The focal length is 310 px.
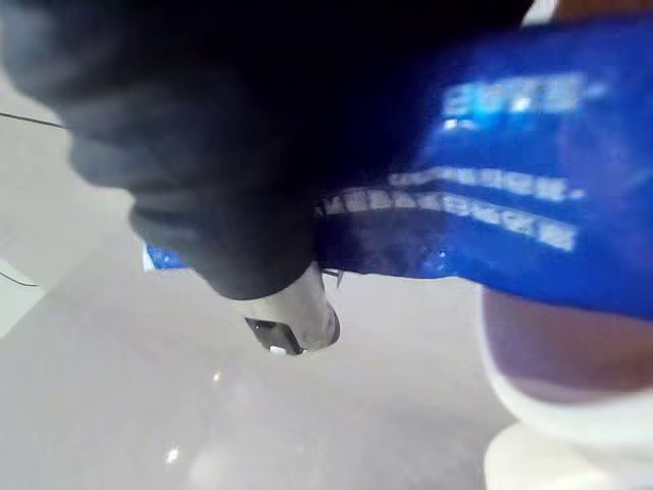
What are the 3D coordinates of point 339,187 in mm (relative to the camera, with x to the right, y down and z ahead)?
(6, -18, 80)

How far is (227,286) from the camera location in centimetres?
8.0

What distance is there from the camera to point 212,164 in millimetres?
59

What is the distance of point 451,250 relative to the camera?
0.07m

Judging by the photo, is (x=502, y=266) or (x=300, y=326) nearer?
(x=502, y=266)

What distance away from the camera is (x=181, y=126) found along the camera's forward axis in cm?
5.2

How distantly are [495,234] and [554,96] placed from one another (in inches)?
1.04

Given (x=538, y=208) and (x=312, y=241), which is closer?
(x=538, y=208)

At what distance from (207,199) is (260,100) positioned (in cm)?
2.3

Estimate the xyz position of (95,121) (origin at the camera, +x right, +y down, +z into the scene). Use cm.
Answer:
(-3.5, -2.1, 4.9)

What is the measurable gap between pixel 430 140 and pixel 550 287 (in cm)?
4.1

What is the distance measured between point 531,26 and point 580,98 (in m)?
0.01

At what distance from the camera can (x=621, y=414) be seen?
2.51 inches

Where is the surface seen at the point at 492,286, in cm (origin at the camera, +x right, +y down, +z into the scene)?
(4.3, 0.8, 7.6)

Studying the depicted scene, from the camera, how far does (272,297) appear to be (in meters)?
0.08

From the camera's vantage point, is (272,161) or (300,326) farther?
(300,326)

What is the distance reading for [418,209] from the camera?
72 mm

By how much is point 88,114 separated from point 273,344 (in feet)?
0.25

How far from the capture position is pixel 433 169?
0.208 ft

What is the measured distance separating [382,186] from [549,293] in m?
0.04

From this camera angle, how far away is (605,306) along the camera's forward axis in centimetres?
6.5
